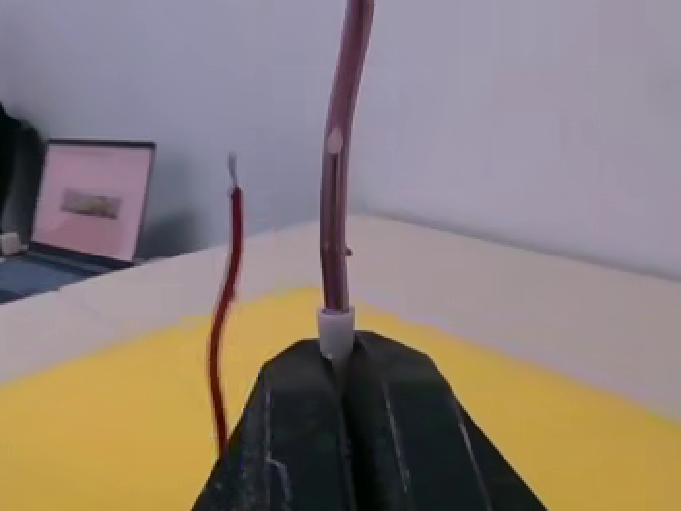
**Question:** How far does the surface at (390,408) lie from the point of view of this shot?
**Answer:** Around 0.075 m

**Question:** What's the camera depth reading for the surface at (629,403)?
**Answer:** Around 0.441 m

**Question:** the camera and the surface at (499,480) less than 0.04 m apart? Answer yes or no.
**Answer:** No

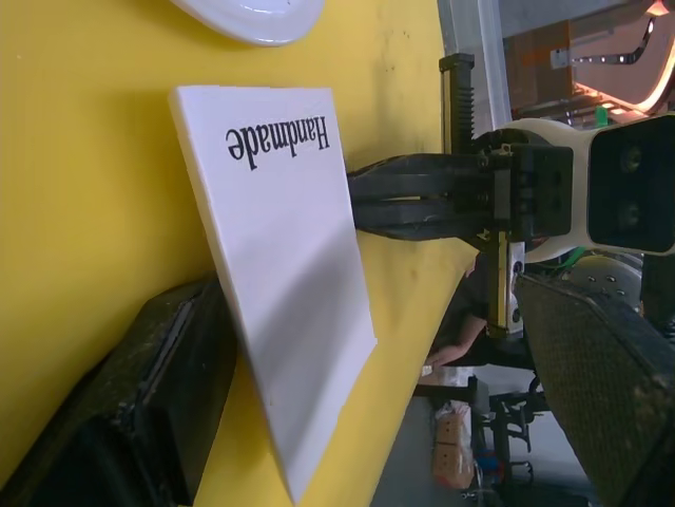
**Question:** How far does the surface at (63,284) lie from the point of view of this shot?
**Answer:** Around 0.065 m

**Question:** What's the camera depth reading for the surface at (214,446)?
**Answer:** Around 0.085 m

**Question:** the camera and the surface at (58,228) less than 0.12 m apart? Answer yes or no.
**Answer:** Yes

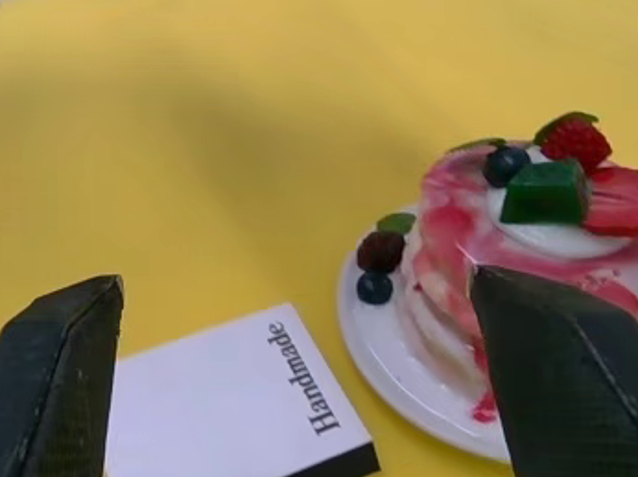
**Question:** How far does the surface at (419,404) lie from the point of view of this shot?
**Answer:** Around 0.256 m

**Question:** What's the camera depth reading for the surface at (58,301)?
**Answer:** Around 0.083 m

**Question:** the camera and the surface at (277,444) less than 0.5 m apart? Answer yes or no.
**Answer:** Yes

